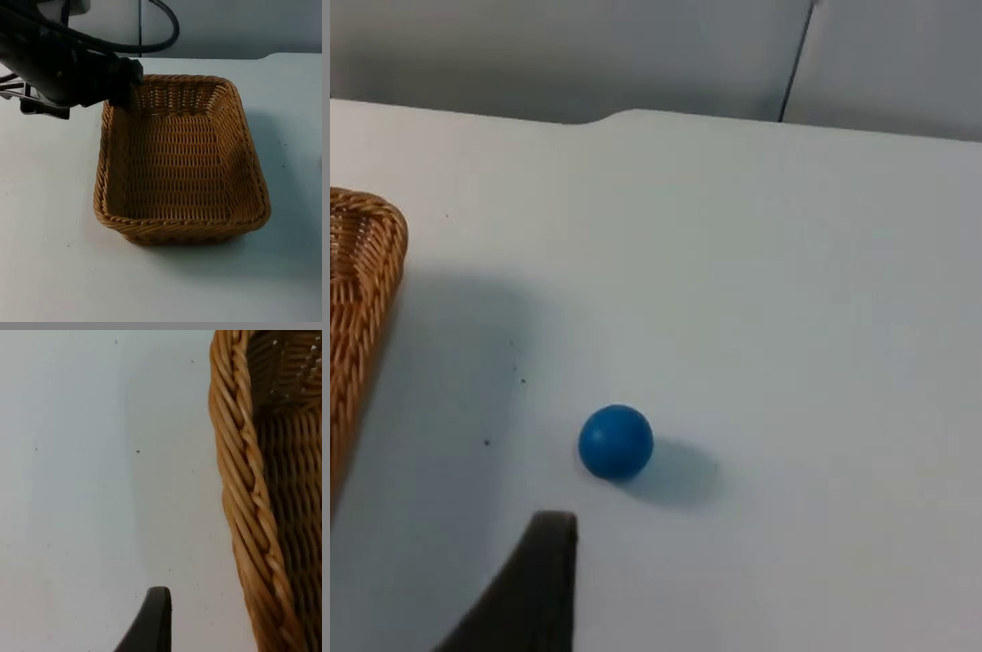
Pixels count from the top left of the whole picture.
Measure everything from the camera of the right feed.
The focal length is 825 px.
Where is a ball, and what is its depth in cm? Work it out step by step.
Pixel: (615, 442)
Edge pixels: (598, 477), (633, 408)
Size in the image = √((633 - 598)² + (477 - 408)²) = 77 px
True size ≈ 4.4 cm
Distance from the camera = focal length · true size / size in the image = 825 · 4.4 / 77 = 47.1 cm
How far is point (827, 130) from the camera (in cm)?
69.0
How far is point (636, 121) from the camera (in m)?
0.687
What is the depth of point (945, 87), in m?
0.683
